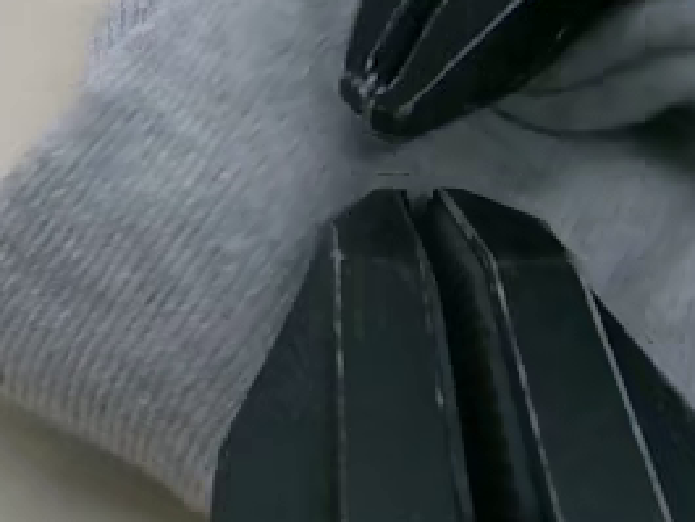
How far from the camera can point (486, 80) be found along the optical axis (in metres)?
0.107

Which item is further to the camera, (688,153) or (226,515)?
(688,153)

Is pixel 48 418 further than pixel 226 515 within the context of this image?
Yes

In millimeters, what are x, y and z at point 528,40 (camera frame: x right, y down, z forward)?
(19, -23, 108)

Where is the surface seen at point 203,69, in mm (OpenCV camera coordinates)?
(-14, -18, 98)

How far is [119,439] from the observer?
0.299 ft

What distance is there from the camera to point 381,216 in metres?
0.083

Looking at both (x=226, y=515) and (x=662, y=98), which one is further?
(x=662, y=98)

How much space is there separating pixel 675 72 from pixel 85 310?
0.231 feet

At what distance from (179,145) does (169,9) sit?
0.64 inches

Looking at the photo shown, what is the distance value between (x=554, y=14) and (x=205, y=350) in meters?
0.052

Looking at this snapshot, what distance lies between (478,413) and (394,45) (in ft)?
0.156

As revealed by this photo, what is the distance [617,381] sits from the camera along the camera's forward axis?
0.069 m

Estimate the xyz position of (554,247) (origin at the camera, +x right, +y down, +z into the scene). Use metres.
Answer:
(0.015, -0.001, 0.078)

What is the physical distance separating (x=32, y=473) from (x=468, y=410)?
0.042 meters

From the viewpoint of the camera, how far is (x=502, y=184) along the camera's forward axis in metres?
0.111

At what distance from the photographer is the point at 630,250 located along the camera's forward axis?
0.350 feet

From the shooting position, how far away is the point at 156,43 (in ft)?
0.320

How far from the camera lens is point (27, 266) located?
89mm

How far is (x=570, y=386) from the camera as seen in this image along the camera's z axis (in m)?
0.067
